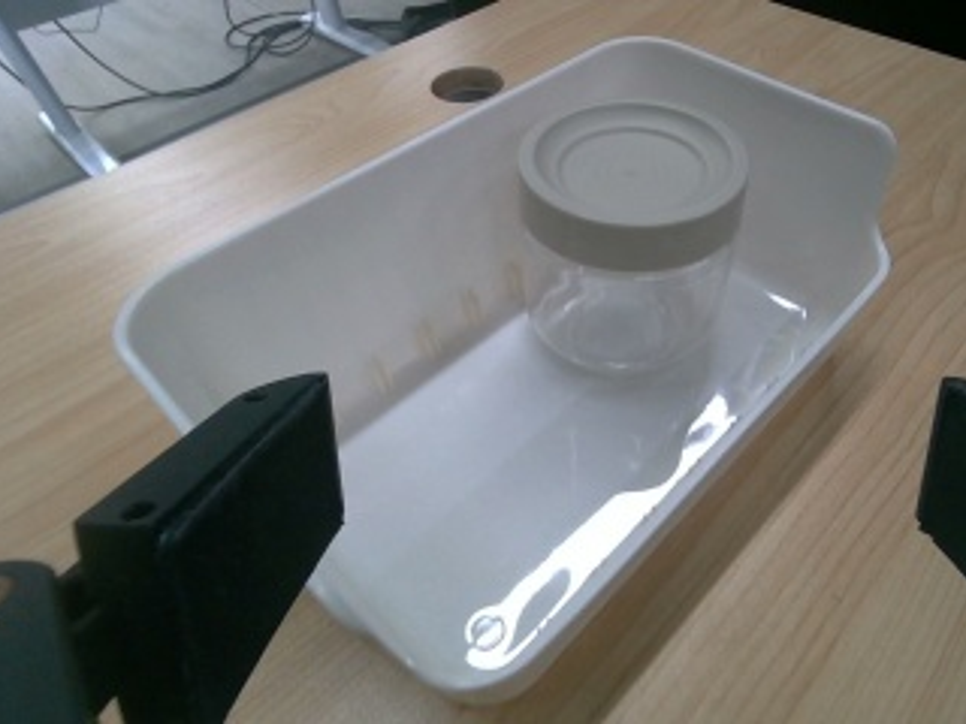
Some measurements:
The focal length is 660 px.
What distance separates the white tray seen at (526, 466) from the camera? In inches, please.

The camera is 9.8in from the white tray seen at (526, 466).

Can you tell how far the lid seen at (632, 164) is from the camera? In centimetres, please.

That's 22.9cm.

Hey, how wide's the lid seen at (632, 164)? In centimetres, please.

Best guess: 7.1cm.

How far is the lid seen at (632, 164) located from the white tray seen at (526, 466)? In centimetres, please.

Close to 11.7cm.

